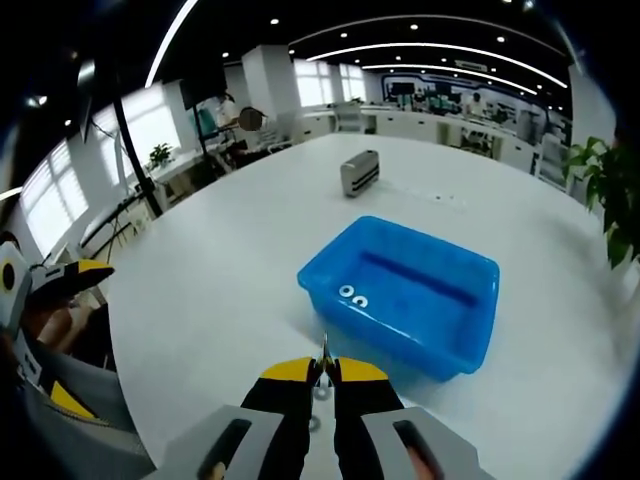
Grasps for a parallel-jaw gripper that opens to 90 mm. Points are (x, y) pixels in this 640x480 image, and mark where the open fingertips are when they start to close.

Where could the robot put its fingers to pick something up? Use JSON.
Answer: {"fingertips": [[360, 359], [406, 326]]}

